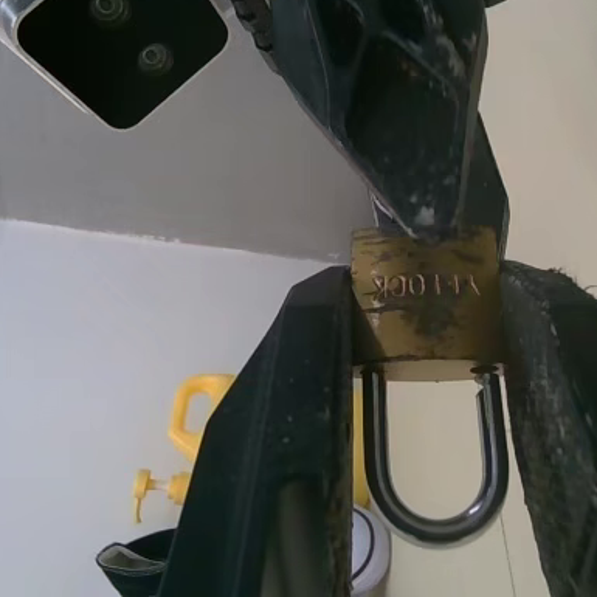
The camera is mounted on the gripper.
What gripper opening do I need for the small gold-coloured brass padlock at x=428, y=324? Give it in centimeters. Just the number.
2.1

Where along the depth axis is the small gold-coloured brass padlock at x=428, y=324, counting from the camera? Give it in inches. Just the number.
3.5

